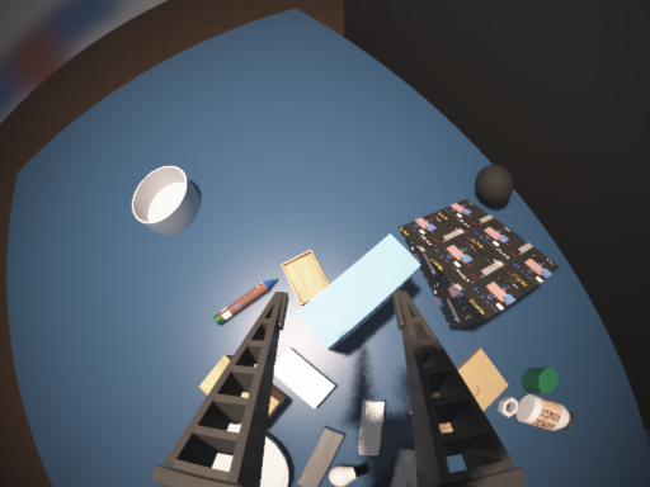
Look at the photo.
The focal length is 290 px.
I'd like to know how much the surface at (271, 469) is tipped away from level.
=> Approximately 0 deg
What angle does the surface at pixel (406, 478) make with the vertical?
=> Approximately 62 deg
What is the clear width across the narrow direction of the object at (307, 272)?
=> Approximately 44 millimetres
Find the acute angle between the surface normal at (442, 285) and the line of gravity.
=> Approximately 90 deg
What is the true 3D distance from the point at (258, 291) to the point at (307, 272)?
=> Approximately 75 millimetres
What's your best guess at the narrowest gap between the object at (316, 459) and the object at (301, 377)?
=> Approximately 29 millimetres
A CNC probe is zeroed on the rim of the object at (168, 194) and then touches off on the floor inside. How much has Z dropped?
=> Approximately 47 millimetres
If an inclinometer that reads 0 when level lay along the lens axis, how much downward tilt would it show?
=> Approximately 68 deg
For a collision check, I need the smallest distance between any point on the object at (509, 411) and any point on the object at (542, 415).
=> Approximately 8 millimetres
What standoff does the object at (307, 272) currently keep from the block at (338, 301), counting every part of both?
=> Approximately 16 millimetres
